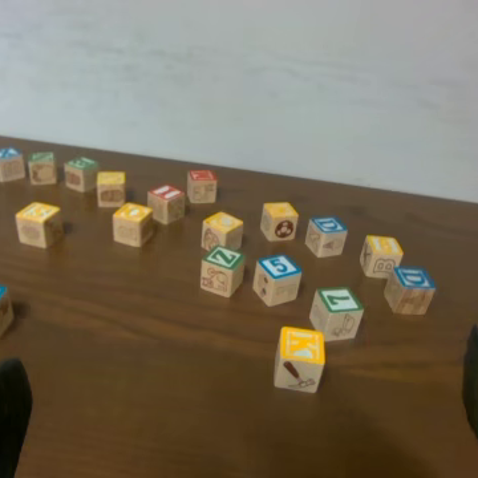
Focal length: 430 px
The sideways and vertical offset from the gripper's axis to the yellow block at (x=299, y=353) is 4.0 cm right and 12.1 cm down.
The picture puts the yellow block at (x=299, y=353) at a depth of 29.0 cm.
